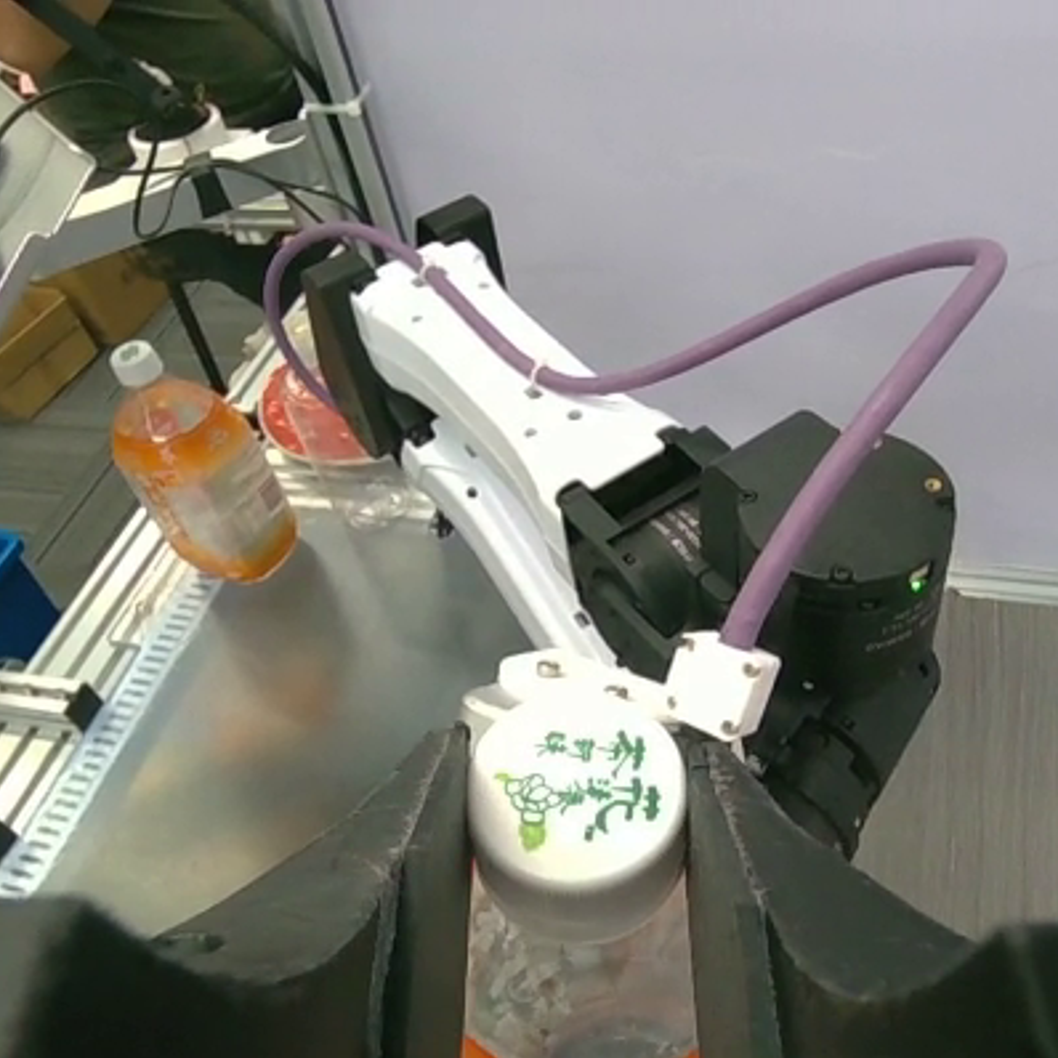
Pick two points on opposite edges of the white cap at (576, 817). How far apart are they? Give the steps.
Physical size ≈ 3.3 cm
Endpoints: (576, 695), (576, 939)
Size in the image = 939 − 695 = 244 px
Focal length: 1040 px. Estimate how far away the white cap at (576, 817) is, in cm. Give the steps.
Distance = focal length × physical size / size in the image = 1040 × 3.3 / 244 = 14.1 cm
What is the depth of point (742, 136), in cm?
60.7
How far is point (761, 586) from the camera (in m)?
0.21
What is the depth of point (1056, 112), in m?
0.55
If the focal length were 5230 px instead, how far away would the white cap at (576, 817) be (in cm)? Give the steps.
Distance = focal length × physical size / size in the image = 5230 × 3.3 / 244 = 70.7 cm
